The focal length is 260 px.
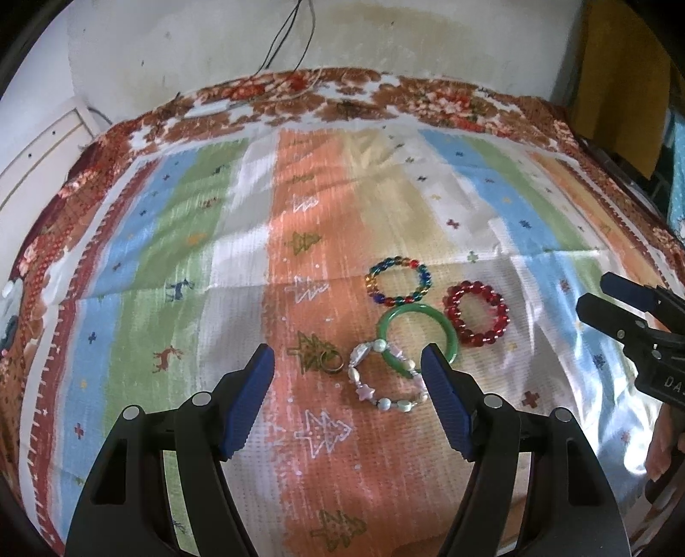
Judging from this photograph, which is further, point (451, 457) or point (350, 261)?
point (350, 261)

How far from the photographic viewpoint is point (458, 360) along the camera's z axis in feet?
0.700

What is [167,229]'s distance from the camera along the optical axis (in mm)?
302

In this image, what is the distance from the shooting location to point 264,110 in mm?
566

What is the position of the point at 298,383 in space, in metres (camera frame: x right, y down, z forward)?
(-0.039, 0.080, 0.197)

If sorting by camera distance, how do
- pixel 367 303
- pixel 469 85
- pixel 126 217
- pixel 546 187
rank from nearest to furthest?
1. pixel 367 303
2. pixel 126 217
3. pixel 546 187
4. pixel 469 85

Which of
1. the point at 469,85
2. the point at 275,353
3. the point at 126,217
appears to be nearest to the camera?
the point at 275,353

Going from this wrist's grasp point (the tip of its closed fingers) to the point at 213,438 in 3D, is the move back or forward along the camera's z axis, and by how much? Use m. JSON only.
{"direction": "back", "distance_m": 0.072}

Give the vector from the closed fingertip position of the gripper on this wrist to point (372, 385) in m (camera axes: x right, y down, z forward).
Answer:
(0.021, 0.048, 0.070)

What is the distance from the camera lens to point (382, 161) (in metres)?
0.415

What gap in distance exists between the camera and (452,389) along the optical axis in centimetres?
8.2

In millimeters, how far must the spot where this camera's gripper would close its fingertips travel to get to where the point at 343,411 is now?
85

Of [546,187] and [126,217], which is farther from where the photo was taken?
[546,187]

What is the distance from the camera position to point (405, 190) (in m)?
0.361

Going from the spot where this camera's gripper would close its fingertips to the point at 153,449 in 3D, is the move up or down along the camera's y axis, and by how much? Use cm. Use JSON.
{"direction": "down", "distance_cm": 1.8}

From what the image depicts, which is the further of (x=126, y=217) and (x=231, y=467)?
(x=126, y=217)

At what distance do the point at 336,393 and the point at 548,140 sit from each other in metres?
1.044

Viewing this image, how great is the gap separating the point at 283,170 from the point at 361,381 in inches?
13.29

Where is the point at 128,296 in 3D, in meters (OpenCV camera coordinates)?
(-0.259, 0.016, 0.232)

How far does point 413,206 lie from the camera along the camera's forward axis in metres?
0.337

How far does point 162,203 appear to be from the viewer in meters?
0.340

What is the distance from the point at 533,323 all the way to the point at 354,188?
11.47 inches

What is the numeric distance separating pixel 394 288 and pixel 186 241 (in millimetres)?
260

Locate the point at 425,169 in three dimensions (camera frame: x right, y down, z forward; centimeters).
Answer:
(13.2, -19.2, 40.3)

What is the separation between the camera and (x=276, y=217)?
1.039ft

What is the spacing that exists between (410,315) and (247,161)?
37.3 centimetres

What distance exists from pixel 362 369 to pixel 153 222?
36.3 centimetres
